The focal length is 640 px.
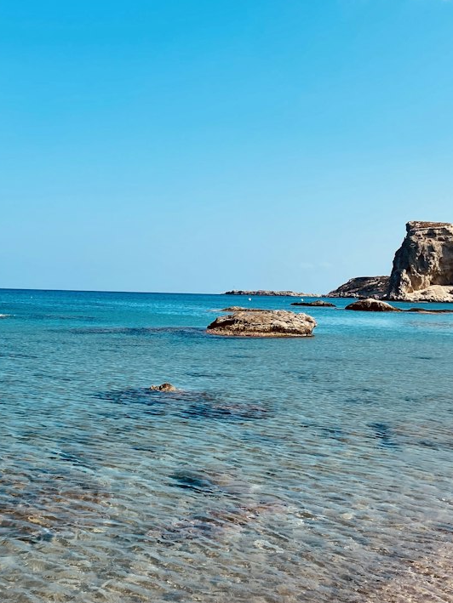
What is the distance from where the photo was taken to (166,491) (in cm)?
1006

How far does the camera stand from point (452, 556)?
806 cm

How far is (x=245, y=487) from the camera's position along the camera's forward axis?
412 inches

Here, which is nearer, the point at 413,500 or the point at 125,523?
the point at 125,523

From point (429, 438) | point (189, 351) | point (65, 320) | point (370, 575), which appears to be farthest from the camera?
point (65, 320)

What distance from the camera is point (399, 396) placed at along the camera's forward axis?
22404 millimetres

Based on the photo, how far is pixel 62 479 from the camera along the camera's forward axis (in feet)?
33.8

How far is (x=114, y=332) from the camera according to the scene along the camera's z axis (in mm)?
50525

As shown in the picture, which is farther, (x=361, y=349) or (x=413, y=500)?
(x=361, y=349)

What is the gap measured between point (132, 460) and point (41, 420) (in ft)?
14.6

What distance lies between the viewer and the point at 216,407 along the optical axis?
18.1 m

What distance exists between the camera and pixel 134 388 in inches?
838

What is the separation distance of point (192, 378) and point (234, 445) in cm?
1084

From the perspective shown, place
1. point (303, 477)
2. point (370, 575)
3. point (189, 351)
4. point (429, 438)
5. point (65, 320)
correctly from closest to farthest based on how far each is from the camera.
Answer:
1. point (370, 575)
2. point (303, 477)
3. point (429, 438)
4. point (189, 351)
5. point (65, 320)

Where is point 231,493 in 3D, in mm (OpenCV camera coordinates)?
(60, 3093, 10129)

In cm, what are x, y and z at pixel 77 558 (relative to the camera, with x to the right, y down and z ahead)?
(-175, 303, 721)

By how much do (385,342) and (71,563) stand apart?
141 ft

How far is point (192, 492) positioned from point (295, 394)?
38.3 ft

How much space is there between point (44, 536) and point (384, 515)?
16.1 ft

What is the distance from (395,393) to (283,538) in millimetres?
15732

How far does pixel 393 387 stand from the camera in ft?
81.0

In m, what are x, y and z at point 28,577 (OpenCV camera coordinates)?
(-2.16, 3.03, 6.65)

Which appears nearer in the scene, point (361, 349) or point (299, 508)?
point (299, 508)
